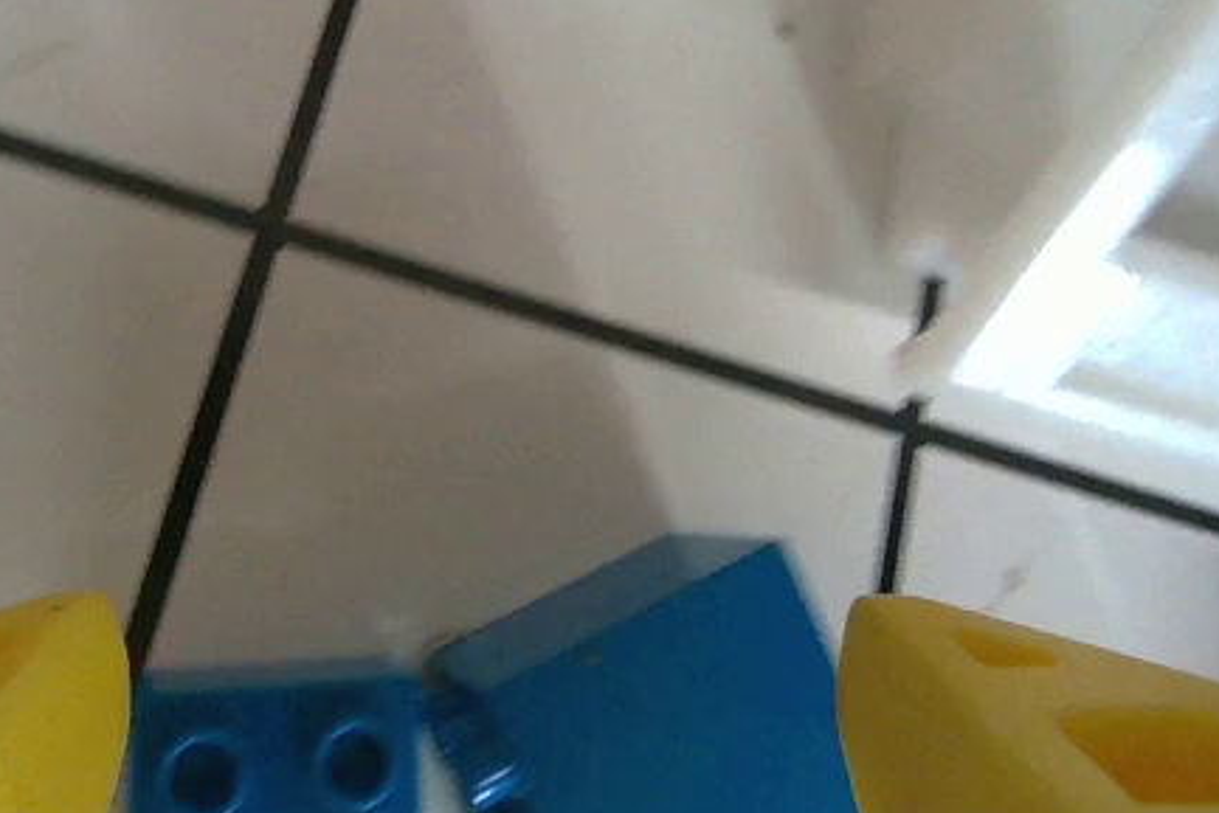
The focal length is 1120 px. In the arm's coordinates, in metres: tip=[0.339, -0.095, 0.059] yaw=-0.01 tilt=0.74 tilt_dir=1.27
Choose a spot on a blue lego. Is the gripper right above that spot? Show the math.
Blue lego: at (640, 744)
Where the gripper would land: (371, 605)
Gap right in the picture ≈ 0.023 m
Gap up in the picture ≈ -0.012 m
Picture right, in the arm's axes = (cos(yaw), sin(yaw)) = (cos(-0.01), sin(-0.01)) = (1.000, -0.010)
Picture up, in the arm's axes = (-sin(yaw), cos(yaw)) = (0.010, 1.000)
Move = gap right × picture right + gap up × picture up = 0.023 × (1.000, -0.010) + (-0.012) × (0.010, 1.000) = (0.023, -0.012) m
Goal = tip + move = (0.339, -0.095) + (0.023, -0.012) = (0.362, -0.107) m
Distance to move = √(0.023² + (-0.012)²) = 0.026 m
Lined up (within 0.02 m)? 0.026 ≥ 0.02, so no
